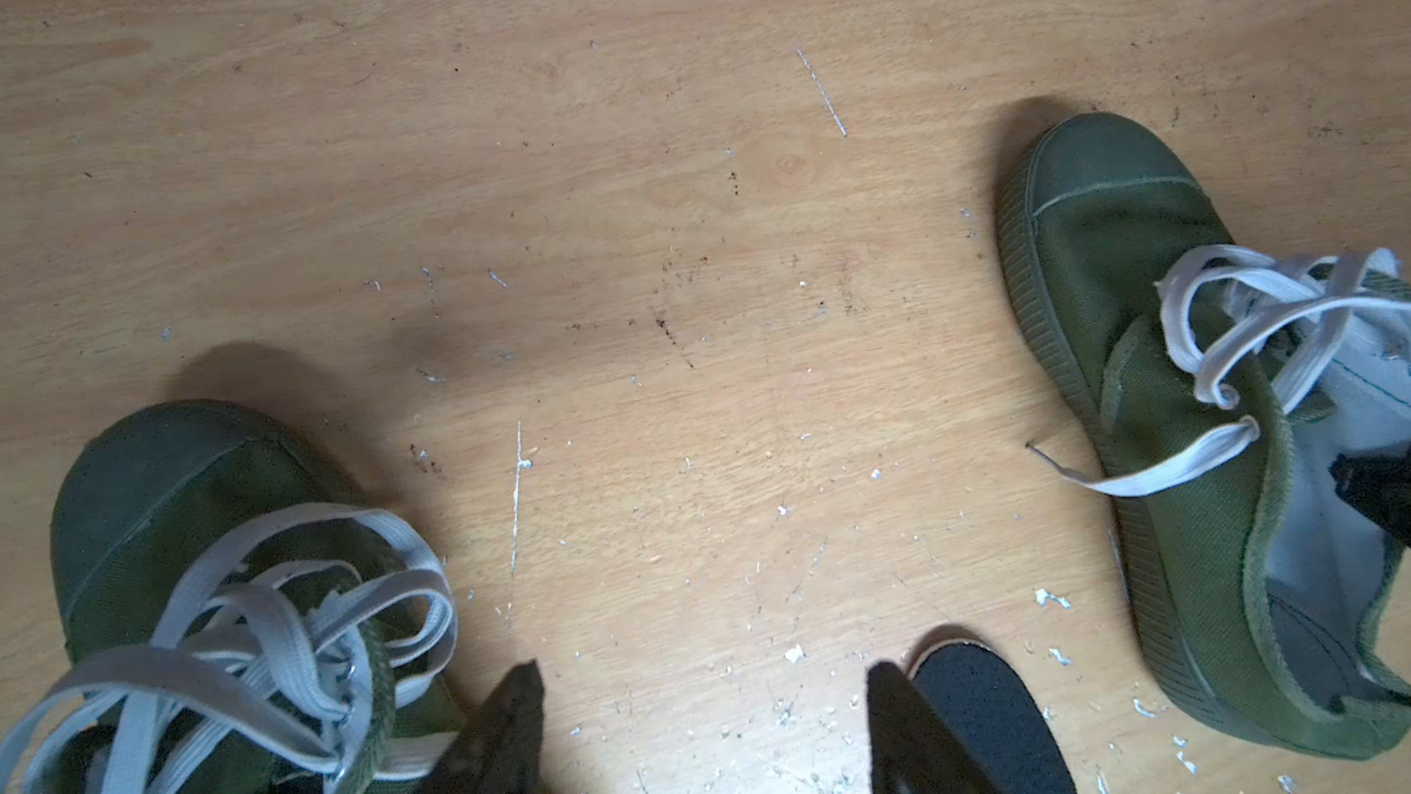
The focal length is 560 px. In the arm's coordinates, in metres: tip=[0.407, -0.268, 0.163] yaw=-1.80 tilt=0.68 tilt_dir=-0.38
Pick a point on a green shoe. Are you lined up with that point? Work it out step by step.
Green shoe: at (1341, 399)
Spot straight below the gripper: (642, 568)
Gap right in the image: about 0.268 m
Gap up in the image: about 0.063 m
Image right, in the arm's axes = (cos(yaw), sin(yaw)) = (cos(-1.80), sin(-1.80)) = (-0.227, -0.974)
Image up, in the arm's axes = (-sin(yaw), cos(yaw)) = (0.974, -0.227)
Move = gap right * image right + gap up * image up = 0.268 * (-0.227, -0.974) + 0.063 * (0.974, -0.227) = (0.001, -0.275) m
New position = tip + move = (0.407, -0.268) + (0.001, -0.275) = (0.408, -0.543) m
Length of the move = sqrt(0.001^2 + (-0.275)^2) = 0.275 m
Lined up (within 0.02 m)? 0.275 >= 0.02, so no
